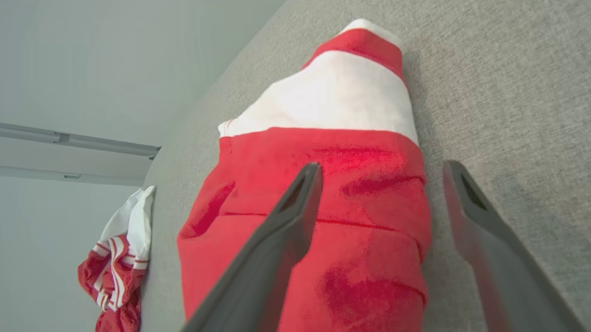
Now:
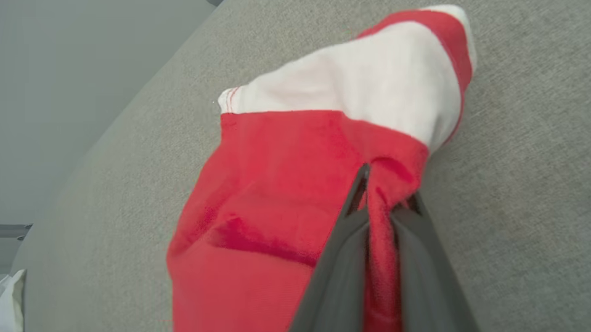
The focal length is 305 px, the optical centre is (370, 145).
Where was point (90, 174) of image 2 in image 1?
[223, 99]
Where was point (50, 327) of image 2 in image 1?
[176, 245]
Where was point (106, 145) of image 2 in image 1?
[241, 69]
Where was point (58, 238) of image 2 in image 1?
[189, 160]
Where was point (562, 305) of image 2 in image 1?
out of view
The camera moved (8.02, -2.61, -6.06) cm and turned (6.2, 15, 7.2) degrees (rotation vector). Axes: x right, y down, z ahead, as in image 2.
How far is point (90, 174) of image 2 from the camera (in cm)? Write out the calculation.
Match in image 1: (223, 99)
Lens distortion: too large to triangulate
Depth ≈ 35.3 cm
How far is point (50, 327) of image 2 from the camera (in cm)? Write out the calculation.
Match in image 1: (176, 245)
Lens distortion: too large to triangulate
Depth ≈ 33.3 cm
